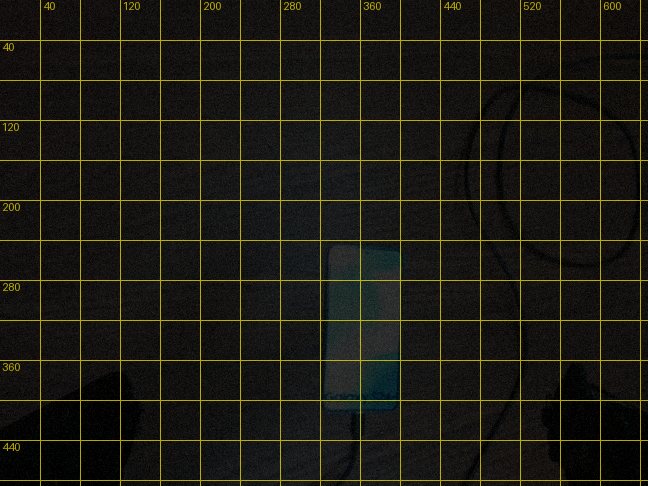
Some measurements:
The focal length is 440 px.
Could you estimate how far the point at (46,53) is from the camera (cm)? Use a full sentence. The point at (46,53) appears at a camera distance of 41.4 centimetres.
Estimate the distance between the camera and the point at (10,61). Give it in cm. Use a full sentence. The camera is separated from the point at (10,61) by 40.9 centimetres.
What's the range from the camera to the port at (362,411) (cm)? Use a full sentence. From the viewpoint of this photo, the port at (362,411) is 42.0 centimetres away.
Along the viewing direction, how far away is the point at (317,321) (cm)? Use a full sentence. In this image, the depth of the point at (317,321) is roughly 42.8 centimetres.
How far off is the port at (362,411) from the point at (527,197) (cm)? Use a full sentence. Between the point at (527,197) and the port at (362,411), the distance is 28.8 centimetres.
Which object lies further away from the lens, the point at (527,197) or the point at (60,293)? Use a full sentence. Between the point at (60,293) and the point at (527,197), the one that lies farther from the camera is the point at (527,197).
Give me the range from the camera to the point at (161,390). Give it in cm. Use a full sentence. The point at (161,390) sits 40.3 centimetres from the camera.
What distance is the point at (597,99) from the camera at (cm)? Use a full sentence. From the lens, the point at (597,99) is about 49.6 centimetres away.
